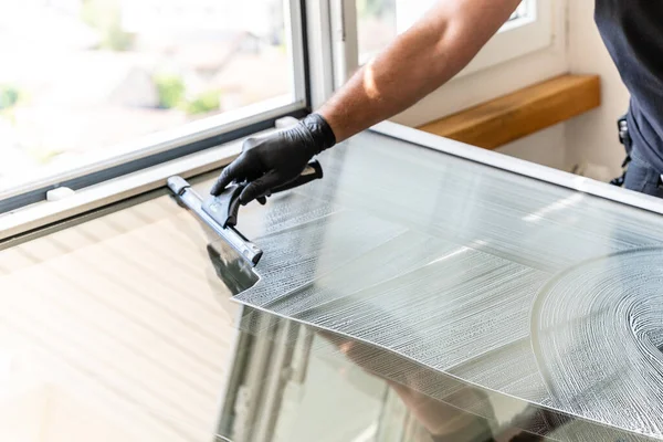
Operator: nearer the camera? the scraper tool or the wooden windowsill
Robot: Looking at the scraper tool and the wooden windowsill, what sits nearer the lens is the scraper tool.
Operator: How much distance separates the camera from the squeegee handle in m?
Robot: The picture puts the squeegee handle at a depth of 1.96 m.
